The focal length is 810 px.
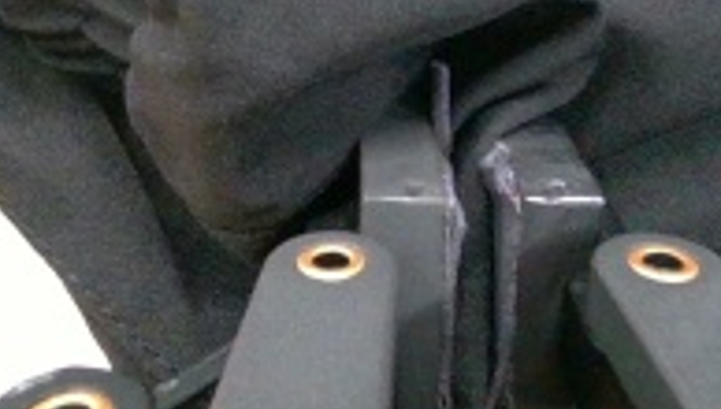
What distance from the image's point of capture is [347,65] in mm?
86

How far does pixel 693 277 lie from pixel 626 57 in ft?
0.114

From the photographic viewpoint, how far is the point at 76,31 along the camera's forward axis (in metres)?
0.112

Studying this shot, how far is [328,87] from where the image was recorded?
88 mm

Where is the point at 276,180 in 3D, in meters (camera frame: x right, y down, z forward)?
(-0.009, -0.003, 0.092)

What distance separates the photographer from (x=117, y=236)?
0.117m

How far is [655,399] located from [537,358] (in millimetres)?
23

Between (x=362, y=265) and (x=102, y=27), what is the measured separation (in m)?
0.059

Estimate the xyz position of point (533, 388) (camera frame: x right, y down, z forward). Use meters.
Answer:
(0.018, 0.019, 0.086)

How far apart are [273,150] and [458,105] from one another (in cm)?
2.2

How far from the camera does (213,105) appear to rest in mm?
86

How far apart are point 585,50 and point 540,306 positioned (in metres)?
0.030

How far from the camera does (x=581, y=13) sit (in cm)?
8.9

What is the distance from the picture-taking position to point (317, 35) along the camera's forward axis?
0.276 feet

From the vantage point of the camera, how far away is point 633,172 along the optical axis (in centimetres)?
10.4

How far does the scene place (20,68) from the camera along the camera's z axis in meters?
0.125

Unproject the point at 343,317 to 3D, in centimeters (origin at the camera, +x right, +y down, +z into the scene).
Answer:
(-0.1, 0.9, 6.6)
